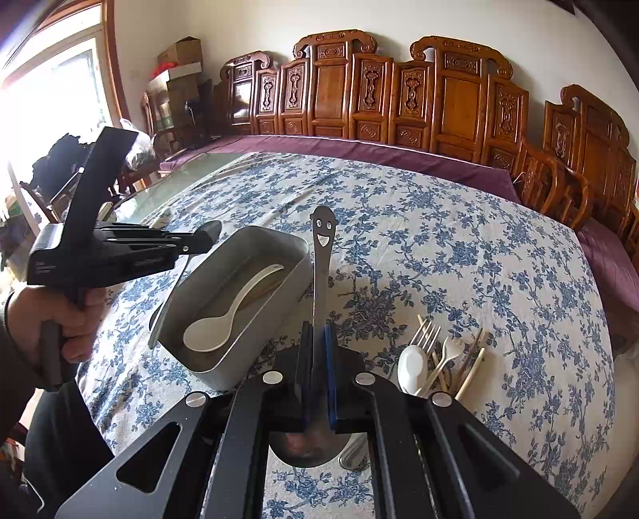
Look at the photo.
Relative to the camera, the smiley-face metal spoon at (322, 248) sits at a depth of 15 centimetres.
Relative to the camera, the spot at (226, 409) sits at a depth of 7 centimetres.
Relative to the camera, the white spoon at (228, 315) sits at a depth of 28 centimetres.
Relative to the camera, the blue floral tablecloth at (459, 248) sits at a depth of 36 centimetres.
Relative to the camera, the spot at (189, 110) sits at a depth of 133 centimetres.
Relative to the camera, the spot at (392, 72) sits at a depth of 90 centimetres.
